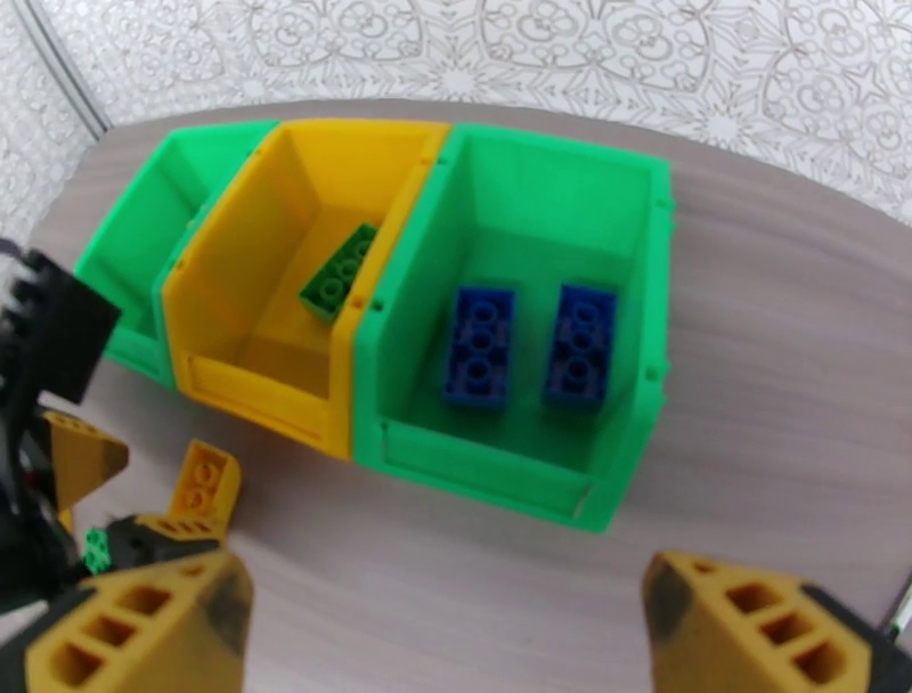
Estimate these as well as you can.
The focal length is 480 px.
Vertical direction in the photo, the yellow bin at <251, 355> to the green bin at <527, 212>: up.
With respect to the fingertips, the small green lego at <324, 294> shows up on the left side of the frame.
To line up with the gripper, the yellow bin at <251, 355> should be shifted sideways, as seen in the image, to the right.
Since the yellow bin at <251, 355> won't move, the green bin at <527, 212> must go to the left in the image to meet it.
